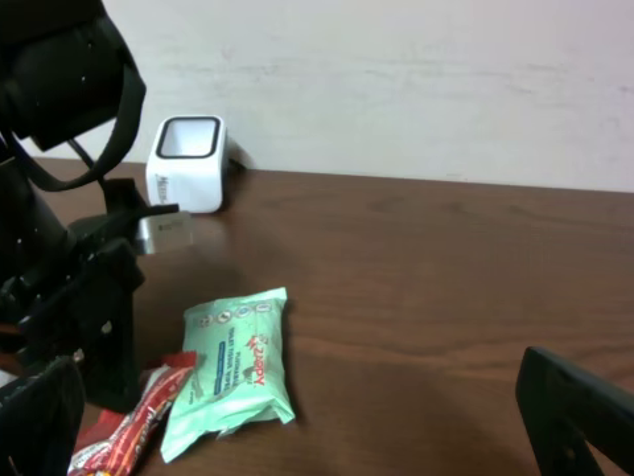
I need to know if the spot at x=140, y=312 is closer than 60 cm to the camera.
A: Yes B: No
A
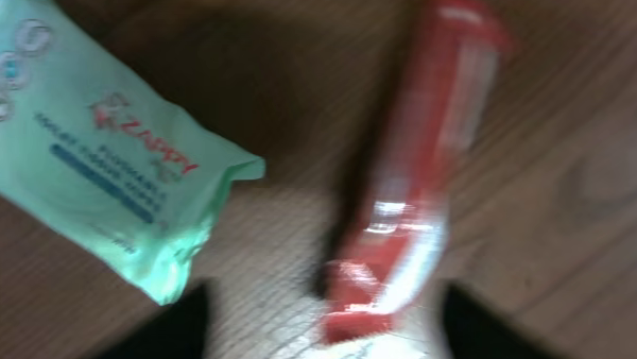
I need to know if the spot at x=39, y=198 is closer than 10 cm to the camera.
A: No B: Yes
A
